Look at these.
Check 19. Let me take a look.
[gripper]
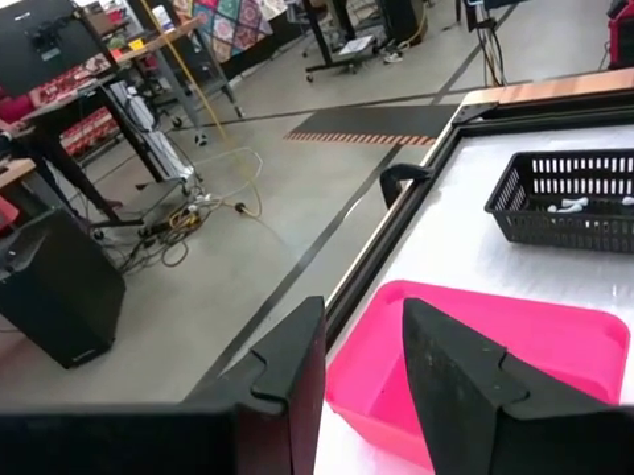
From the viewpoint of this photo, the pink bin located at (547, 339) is 313 mm away.
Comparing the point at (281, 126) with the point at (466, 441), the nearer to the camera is the point at (466, 441).
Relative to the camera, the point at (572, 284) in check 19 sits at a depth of 381 mm.
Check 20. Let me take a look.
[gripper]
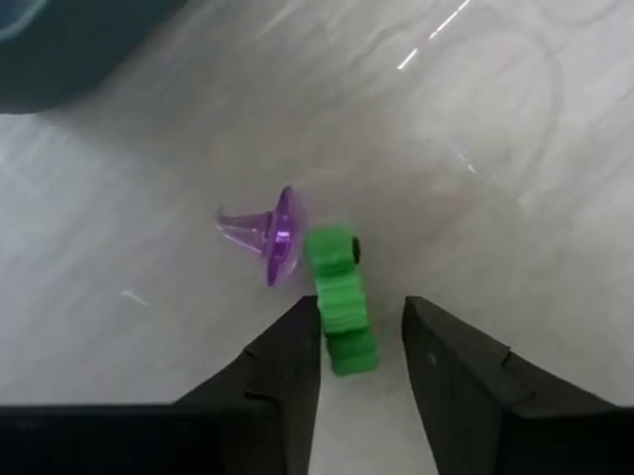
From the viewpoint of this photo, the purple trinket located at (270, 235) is 104 mm away.
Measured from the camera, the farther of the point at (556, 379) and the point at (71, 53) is the point at (71, 53).
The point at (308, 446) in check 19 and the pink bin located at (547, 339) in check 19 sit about 297 mm from each other.
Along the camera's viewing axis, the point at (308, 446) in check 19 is 75 mm out.
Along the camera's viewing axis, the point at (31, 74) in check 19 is 2422 mm out.
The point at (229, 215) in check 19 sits 2761 mm from the camera.
